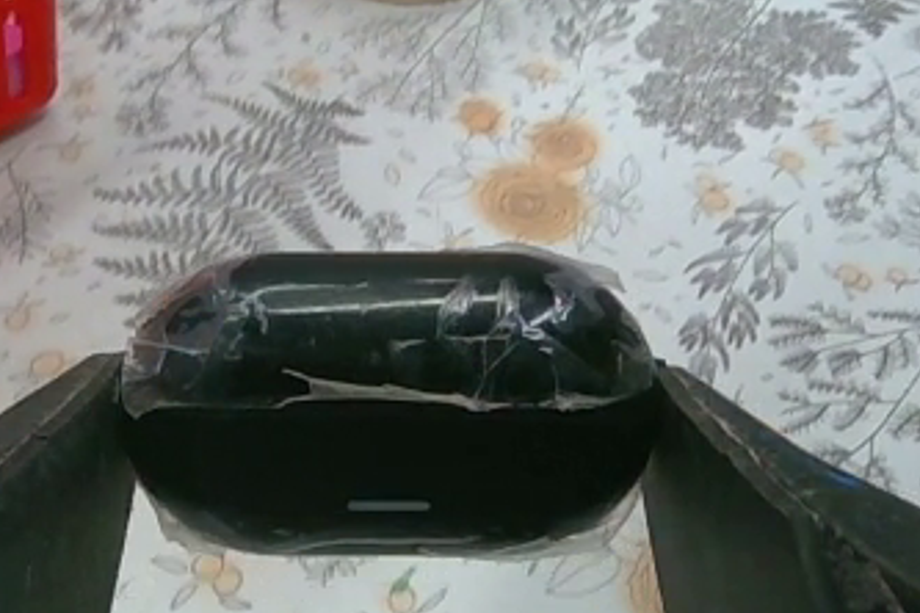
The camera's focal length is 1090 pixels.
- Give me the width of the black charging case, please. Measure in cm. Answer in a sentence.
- For the black charging case, the width is 3.6 centimetres.
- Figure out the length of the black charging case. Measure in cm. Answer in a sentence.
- Along its longest axis, the black charging case measures 6.4 centimetres.
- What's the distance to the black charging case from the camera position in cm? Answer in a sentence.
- In camera coordinates, the black charging case has a depth of 12.5 centimetres.
